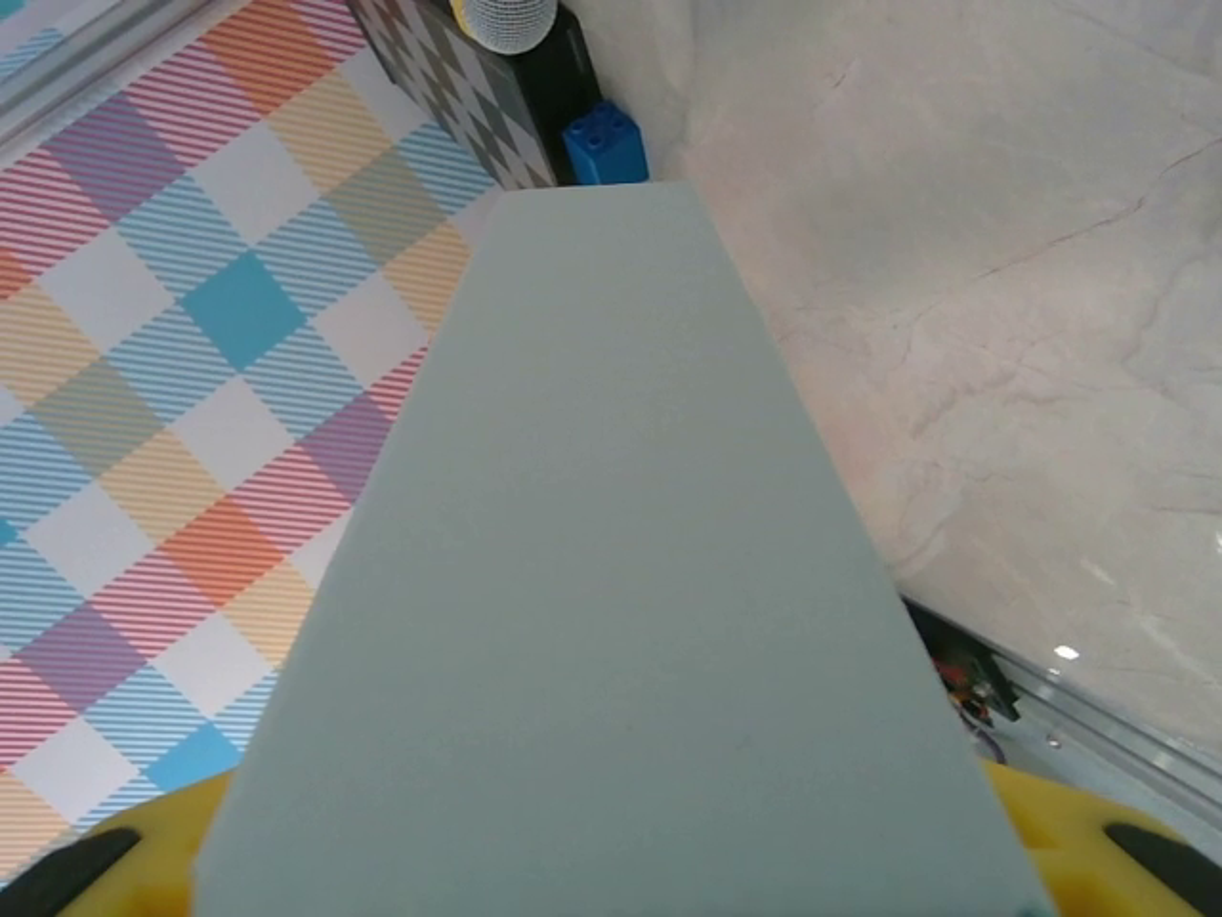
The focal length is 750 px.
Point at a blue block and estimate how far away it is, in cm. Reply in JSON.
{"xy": [604, 144], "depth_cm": 40.3}
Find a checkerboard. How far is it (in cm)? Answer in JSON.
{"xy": [235, 247], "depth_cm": 72.9}
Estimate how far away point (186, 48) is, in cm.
69.7
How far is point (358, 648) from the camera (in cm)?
6.7
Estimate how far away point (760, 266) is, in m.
0.392
